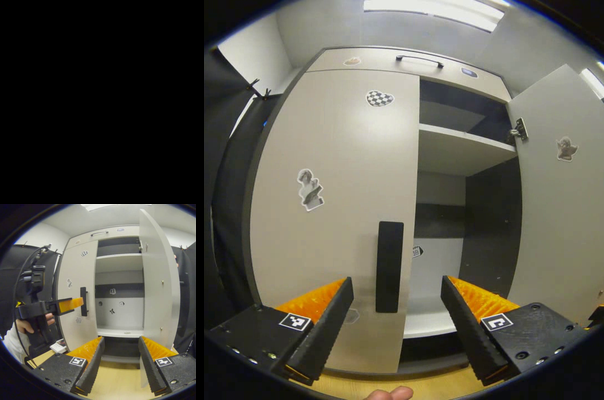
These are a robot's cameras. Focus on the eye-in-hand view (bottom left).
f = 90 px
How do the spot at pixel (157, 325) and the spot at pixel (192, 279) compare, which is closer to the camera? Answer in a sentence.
From the camera's viewpoint, the closer of the spot at pixel (157, 325) and the spot at pixel (192, 279) is the spot at pixel (157, 325).
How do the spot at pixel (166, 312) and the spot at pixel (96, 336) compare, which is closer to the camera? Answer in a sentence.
From the camera's viewpoint, the closer of the spot at pixel (166, 312) and the spot at pixel (96, 336) is the spot at pixel (166, 312).
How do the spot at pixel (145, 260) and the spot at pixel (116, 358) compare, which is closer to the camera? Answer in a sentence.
From the camera's viewpoint, the closer of the spot at pixel (145, 260) and the spot at pixel (116, 358) is the spot at pixel (145, 260).
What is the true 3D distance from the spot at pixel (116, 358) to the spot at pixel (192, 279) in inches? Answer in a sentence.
As the crow flies, the spot at pixel (116, 358) to the spot at pixel (192, 279) is 30.0 inches.
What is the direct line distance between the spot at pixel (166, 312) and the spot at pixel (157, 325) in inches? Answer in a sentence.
Between the spot at pixel (166, 312) and the spot at pixel (157, 325), the distance is 1.9 inches.
